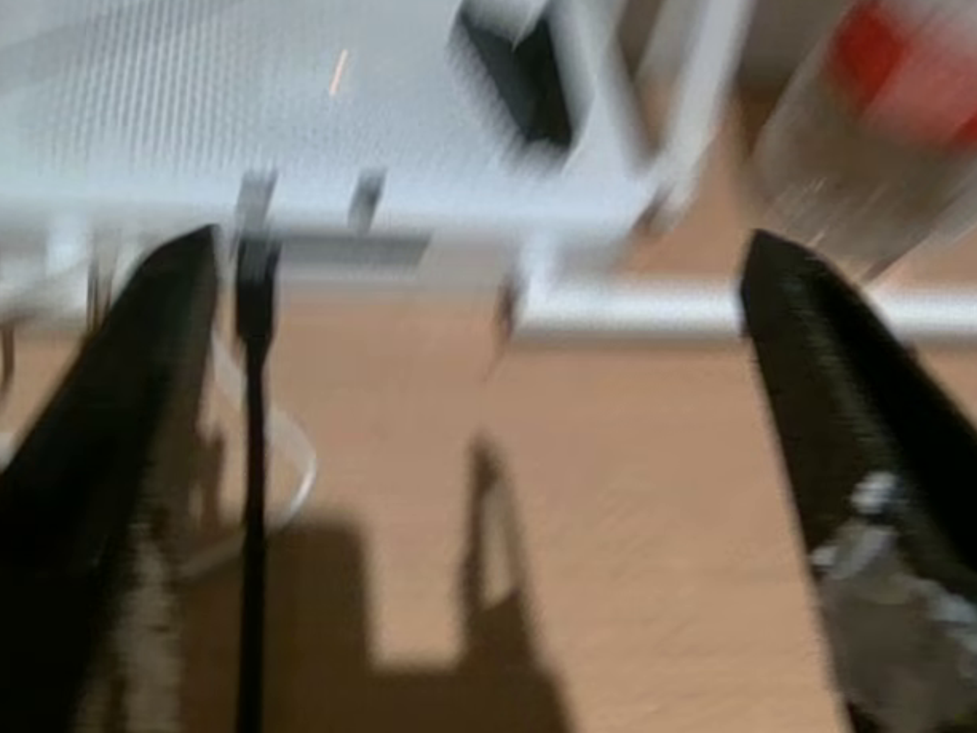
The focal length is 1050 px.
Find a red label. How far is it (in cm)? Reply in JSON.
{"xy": [936, 90], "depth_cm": 28.7}
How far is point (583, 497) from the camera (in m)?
0.291
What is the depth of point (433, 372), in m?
0.314
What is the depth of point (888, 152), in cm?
30.4
